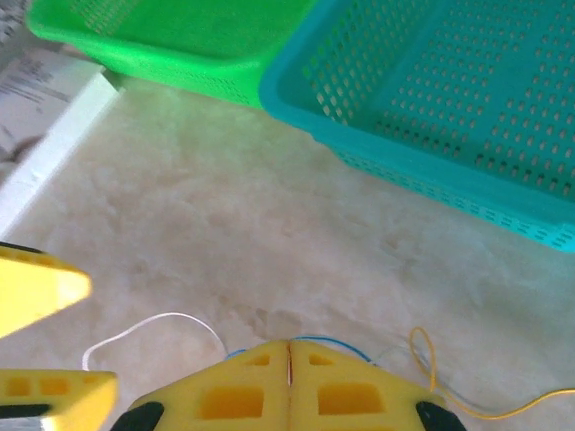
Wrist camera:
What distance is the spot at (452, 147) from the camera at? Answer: 323 millimetres
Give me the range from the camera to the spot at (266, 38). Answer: 447 millimetres
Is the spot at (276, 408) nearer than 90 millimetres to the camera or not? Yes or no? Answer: yes
